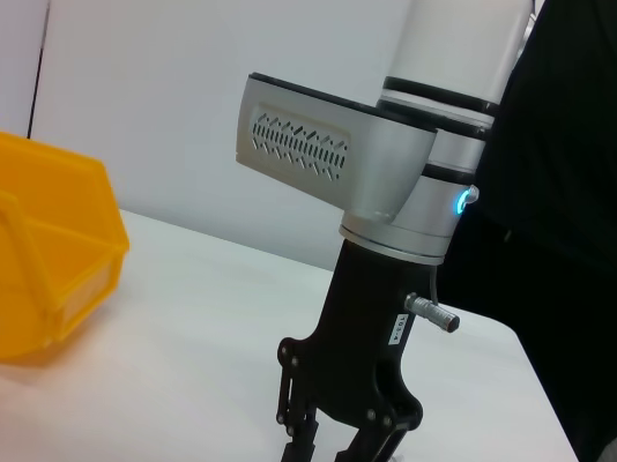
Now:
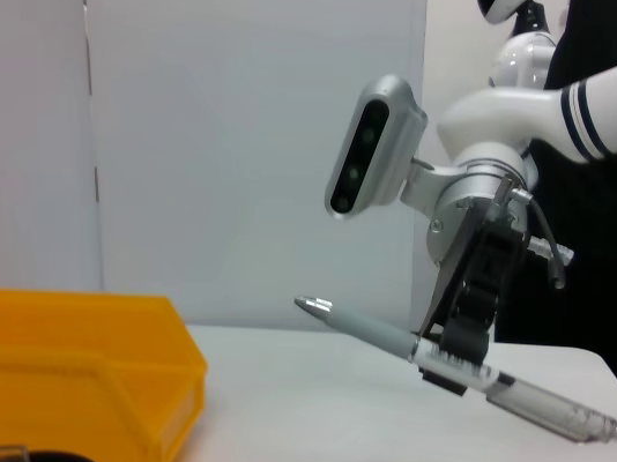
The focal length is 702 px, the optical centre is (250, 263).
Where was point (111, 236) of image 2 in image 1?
[52, 88]
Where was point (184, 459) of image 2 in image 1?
[83, 335]
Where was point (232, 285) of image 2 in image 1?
[171, 176]
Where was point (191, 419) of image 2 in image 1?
[100, 297]
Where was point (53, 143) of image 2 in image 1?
out of view
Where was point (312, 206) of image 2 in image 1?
hidden
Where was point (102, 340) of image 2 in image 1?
[20, 190]
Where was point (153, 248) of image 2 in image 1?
[95, 115]
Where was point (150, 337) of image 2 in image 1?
[75, 200]
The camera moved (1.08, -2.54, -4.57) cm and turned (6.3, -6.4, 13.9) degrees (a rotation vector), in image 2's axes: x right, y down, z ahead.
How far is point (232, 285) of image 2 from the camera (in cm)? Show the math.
In image 1: (171, 176)
Lens distortion: small
Without the rotation = (171, 176) rotated by (-6.3, 6.4, -13.9) degrees = (240, 265)
Disparity in y = 265 - 285 = -20 px
Pixels from centre = 265 - 263 = 2 px
Depth = (focal length * move down - pixels from centre * move ahead) / disparity = (702 * (-2.54) - 2 * (-4.57)) / (-20) = (-1783.08 - (-9.14)) / (-20) = -1773.94 / (-20) = 88.7 cm
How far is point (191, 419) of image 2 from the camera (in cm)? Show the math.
In image 1: (100, 297)
Lens distortion: small
Without the rotation = (100, 297) rotated by (-6.3, 6.4, -13.9) degrees = (200, 399)
Disparity in y = 399 - 419 = -20 px
Pixels from centre = 399 - 263 = 136 px
Depth = (focal length * move down - pixels from centre * move ahead) / disparity = (702 * (-2.54) - 136 * (-4.57)) / (-20) = (-1783.08 - (-621.52)) / (-20) = -1161.56 / (-20) = 58.1 cm
